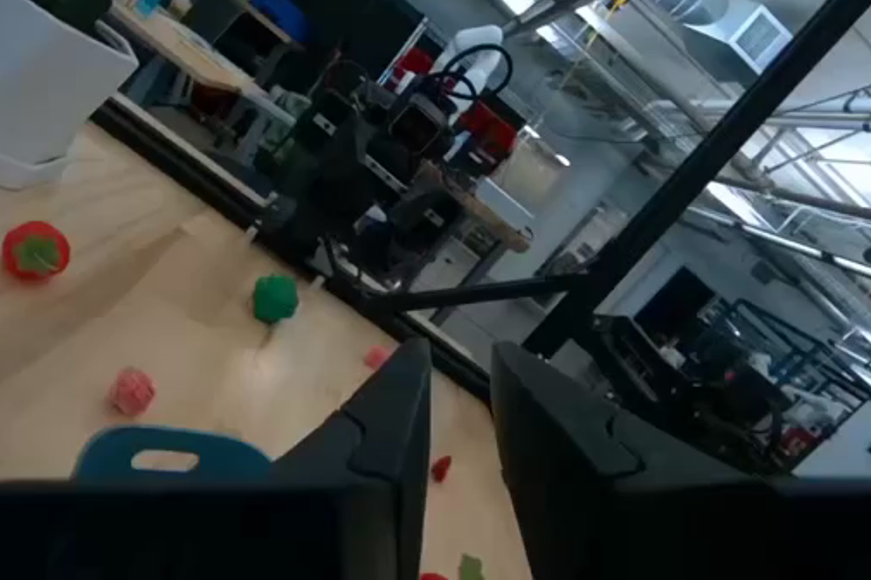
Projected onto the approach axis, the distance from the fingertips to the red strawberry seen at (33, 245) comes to 25.8cm.
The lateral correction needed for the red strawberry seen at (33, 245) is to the left.
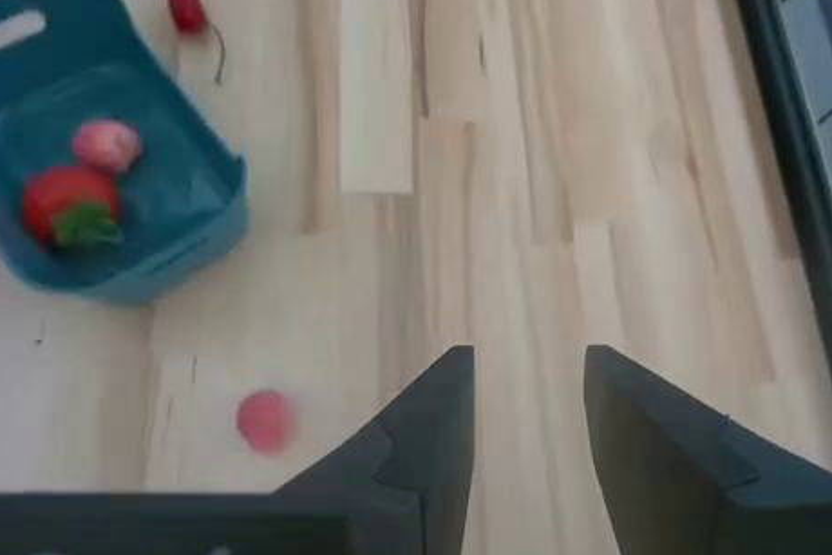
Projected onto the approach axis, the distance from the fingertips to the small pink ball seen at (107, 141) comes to 20.6cm.
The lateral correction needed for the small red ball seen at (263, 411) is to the left.
